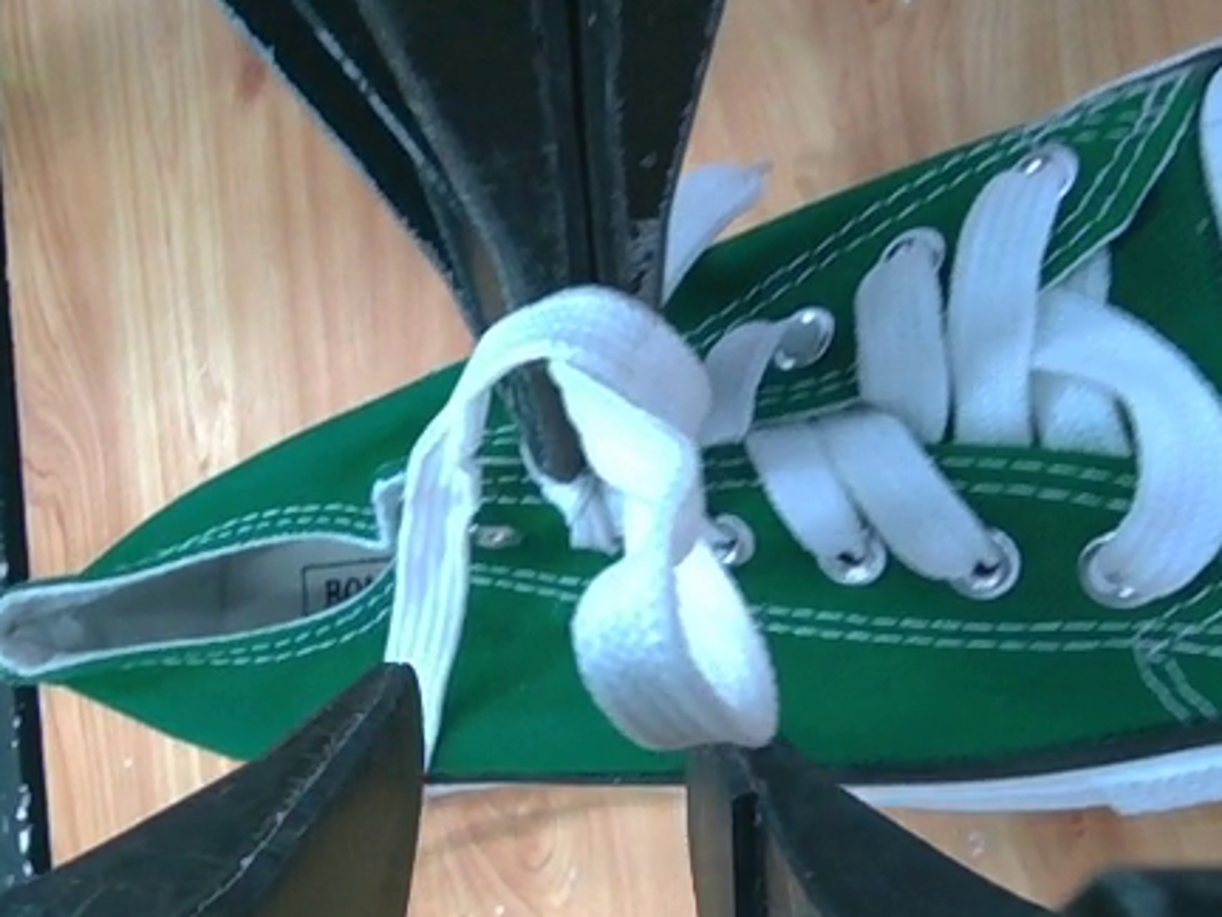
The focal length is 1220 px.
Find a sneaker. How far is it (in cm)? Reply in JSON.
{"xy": [1180, 445], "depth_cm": 13.1}
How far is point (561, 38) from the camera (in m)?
0.106
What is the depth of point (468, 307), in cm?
14.9
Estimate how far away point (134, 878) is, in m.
0.086
